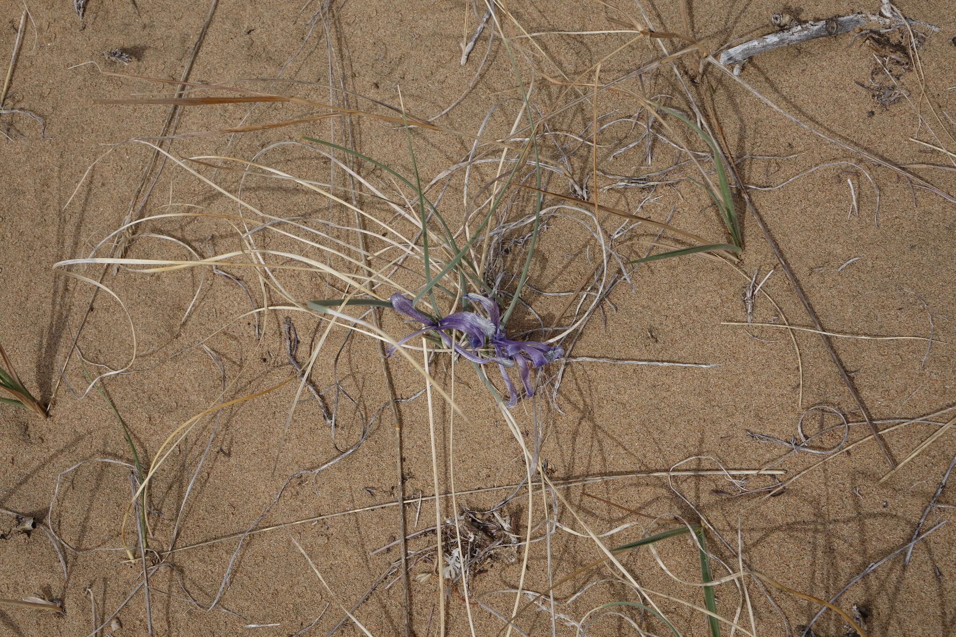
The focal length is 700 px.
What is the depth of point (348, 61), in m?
0.341
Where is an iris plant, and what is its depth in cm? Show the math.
Pixel: (483, 339)
Edge pixels: (389, 299), (542, 366)
Size in the image = √((542 − 389)² + (366 − 299)²) = 167 px
Actual size ≈ 6.8 cm
Distance = focal length × actual size / size in the image = 700 × 6.8 / 167 = 28.5 cm
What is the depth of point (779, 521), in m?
0.291
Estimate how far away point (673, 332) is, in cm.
30.7
